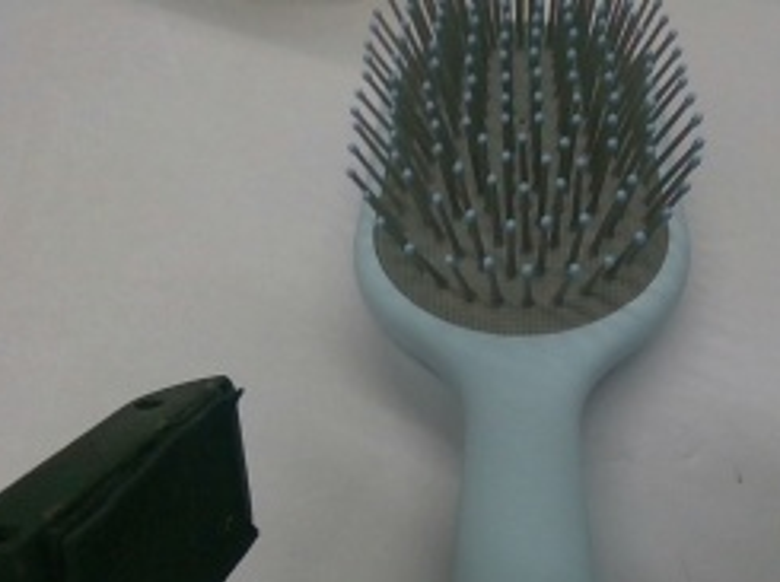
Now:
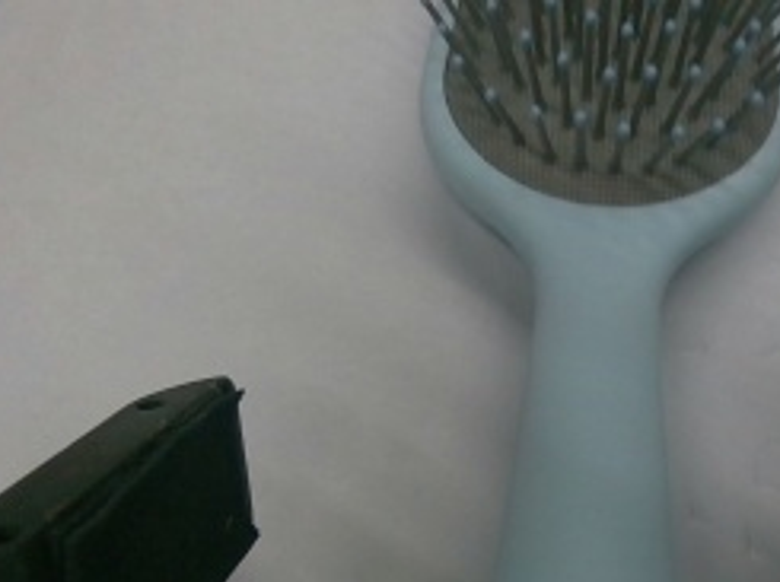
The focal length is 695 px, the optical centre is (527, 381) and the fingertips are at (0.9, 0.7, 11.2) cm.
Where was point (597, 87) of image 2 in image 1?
[505, 235]
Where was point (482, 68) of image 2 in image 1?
[406, 224]
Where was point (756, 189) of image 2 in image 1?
[657, 311]
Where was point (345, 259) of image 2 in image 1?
[289, 400]
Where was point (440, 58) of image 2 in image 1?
[370, 218]
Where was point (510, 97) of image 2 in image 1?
[432, 247]
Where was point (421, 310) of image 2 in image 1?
[363, 442]
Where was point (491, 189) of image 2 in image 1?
[420, 327]
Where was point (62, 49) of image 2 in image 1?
[26, 228]
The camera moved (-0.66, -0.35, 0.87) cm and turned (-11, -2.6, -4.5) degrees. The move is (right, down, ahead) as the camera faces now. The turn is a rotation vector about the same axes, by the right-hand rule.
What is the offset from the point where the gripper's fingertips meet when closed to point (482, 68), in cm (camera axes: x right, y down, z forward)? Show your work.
Same point in image 1: (406, 224)
Lens distortion: small
Corrected for the turn = (406, 224) rotated by (11, 2.6, 4.5) degrees = (450, 69)
Parallax in x = 450 - 482 = -32 px
Pixels from centre = 450 - 527 = -77 px
Depth = (focal length * move right - pixels from centre * move ahead) / parallax = (695 * (-0.66) - (-77) * 0.87) / (-32) = (-458.7 - (-66.99)) / (-32) = -391.71 / (-32) = 12.2 cm
Right of the camera = (x - centre x) * depth / focal length = (482 - 527) * 12.2 / 695 = -0.8 cm
Down from the camera = (y - centre y) * depth / focal length = (68 - 381) * 12.2 / 695 = -5.5 cm
From the fingertips = (right, down, depth) - fingertips = (-0.8, -5.5, 12.2) - (0.9, 0.7, 11.2) = (-1.7, -6.2, 1.0) cm
Between the fingers? no
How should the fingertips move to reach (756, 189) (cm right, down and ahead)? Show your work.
Same point in image 1: (657, 311)
Lens distortion: small
Corrected for the turn = (657, 311) rotated by (11, 2.6, 4.5) degrees = (706, 183)
Parallax in x = 706 - 756 = -50 px
Pixels from centre = 706 - 527 = 179 px
Depth = (focal length * move right - pixels from centre * move ahead) / parallax = (695 * (-0.66) - 179 * 0.87) / (-50) = (-458.7 - 155.73) / (-50) = -614.43 / (-50) = 12.3 cm
Right of the camera = (x - centre x) * depth / focal length = (756 - 527) * 12.3 / 695 = 4.1 cm
Down from the camera = (y - centre y) * depth / focal length = (189 - 381) * 12.3 / 695 = -3.4 cm
From the fingertips = (right, down, depth) - fingertips = (4.1, -3.4, 12.3) - (0.9, 0.7, 11.2) = (3.2, -4.1, 1.1) cm
Between the fingers? no
